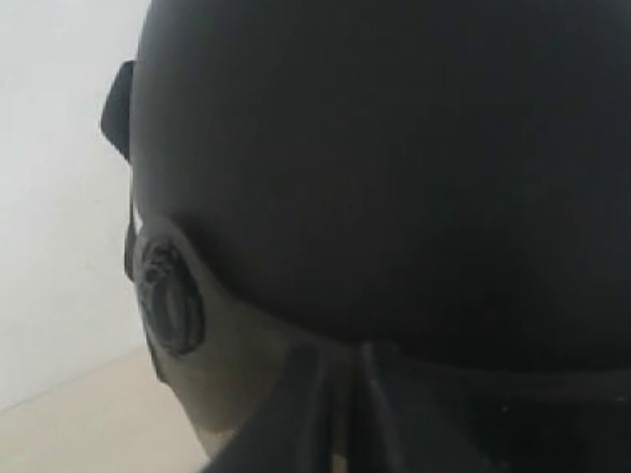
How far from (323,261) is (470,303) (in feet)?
0.08

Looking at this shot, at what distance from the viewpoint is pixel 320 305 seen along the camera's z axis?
0.440 ft

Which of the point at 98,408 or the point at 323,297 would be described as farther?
the point at 98,408

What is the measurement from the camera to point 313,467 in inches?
3.30

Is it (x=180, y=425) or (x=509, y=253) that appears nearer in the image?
(x=509, y=253)

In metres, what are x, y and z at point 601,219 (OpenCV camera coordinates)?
(0.043, -0.003, 0.124)

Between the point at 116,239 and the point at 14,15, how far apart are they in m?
0.18

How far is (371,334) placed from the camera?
130 millimetres

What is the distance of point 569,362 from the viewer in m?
0.12

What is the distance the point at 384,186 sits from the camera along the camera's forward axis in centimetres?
13.0

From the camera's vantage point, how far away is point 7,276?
0.60 m

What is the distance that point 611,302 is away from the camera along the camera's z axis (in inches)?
4.89

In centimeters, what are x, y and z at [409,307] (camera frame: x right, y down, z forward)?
(1.5, 1.1, 12.9)

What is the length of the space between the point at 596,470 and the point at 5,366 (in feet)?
1.87

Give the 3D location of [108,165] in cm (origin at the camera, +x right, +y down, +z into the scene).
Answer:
(-15.1, -5.2, 61.2)

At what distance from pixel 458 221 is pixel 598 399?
3.3cm

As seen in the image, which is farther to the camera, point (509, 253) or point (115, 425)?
point (115, 425)

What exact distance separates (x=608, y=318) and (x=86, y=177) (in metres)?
0.53

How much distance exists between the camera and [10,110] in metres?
0.56

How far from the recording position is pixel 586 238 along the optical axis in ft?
0.41

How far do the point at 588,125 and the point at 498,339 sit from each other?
0.04 meters
